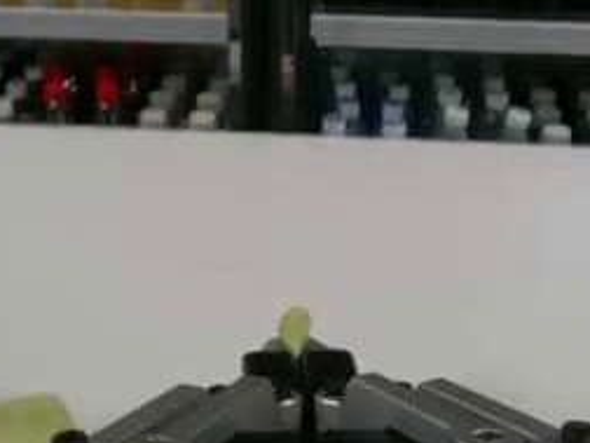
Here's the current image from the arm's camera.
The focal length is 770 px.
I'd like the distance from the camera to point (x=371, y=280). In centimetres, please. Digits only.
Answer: 37.4
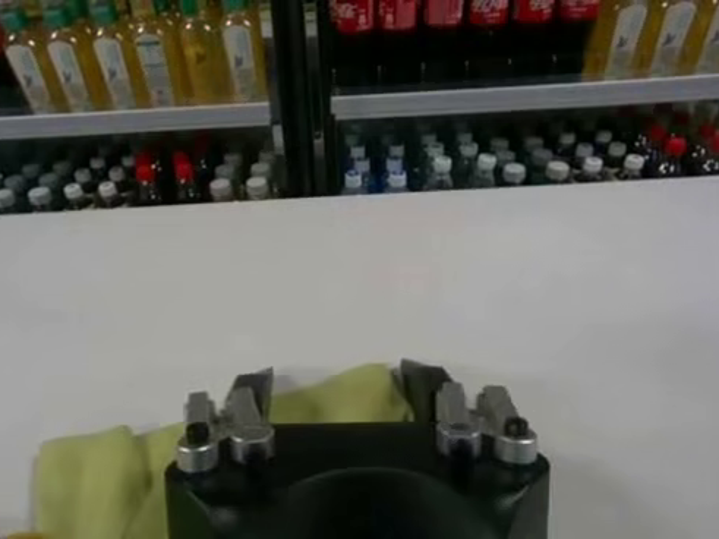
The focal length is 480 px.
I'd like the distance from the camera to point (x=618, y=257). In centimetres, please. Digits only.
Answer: 29.5
